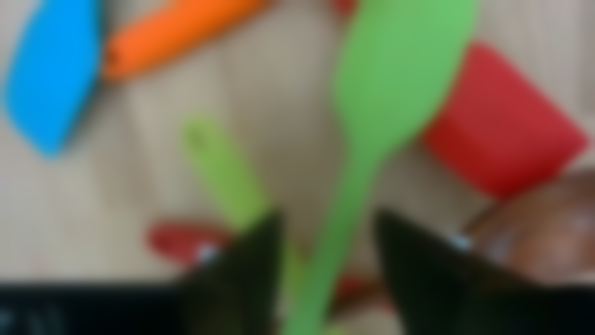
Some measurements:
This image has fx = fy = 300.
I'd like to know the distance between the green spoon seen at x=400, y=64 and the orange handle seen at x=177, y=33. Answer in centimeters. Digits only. 9.1
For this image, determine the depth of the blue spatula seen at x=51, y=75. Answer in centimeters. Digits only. 13.2
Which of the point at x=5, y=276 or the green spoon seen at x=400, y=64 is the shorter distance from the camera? green spoon seen at x=400, y=64
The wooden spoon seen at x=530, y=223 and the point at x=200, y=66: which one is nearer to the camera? wooden spoon seen at x=530, y=223
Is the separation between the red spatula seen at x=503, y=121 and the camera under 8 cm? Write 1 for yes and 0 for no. 0
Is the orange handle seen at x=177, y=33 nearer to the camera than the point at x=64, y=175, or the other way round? orange handle seen at x=177, y=33
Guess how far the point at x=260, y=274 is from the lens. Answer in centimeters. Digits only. 6.9
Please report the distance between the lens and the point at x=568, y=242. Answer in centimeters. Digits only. 11.0
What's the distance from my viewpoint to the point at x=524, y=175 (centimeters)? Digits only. 11.9
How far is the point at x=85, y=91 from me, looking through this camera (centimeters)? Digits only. 13.1
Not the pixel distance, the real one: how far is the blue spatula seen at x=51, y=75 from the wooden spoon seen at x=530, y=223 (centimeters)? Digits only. 20.7
